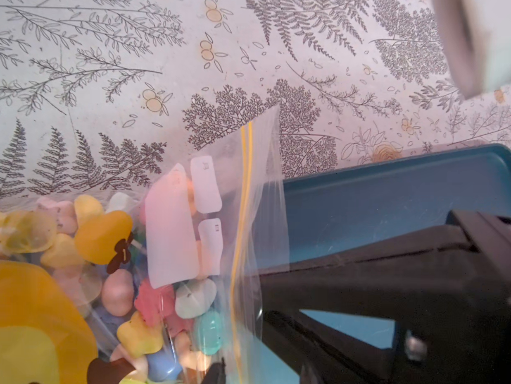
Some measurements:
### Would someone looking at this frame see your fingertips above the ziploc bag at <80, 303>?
No

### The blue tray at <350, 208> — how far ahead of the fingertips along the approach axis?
~0.146 m

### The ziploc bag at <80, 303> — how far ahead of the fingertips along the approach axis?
~0.033 m

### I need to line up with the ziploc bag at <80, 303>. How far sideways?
0.083 m left

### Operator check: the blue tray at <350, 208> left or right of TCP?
Right

